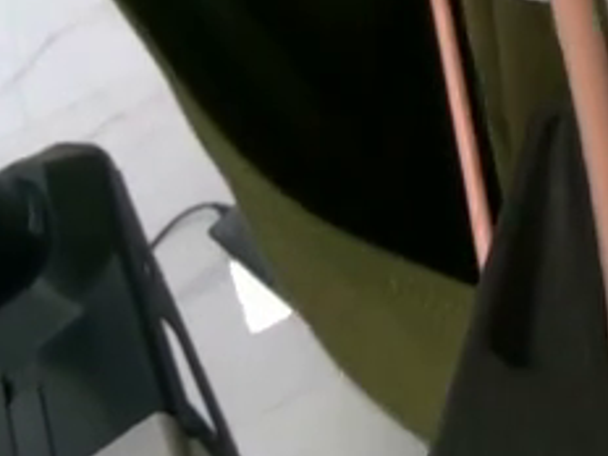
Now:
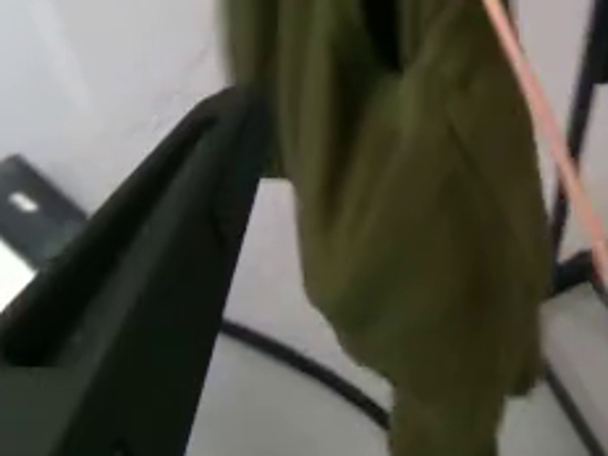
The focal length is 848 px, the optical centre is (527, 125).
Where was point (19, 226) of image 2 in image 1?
[261, 257]
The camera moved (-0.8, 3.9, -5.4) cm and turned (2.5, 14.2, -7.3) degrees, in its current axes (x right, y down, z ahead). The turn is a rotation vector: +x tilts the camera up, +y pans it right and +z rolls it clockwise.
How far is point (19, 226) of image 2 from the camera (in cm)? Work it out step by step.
Same point in image 1: (261, 257)
Lens distortion: too large to triangulate
Estimated depth ≈ 118.8 cm
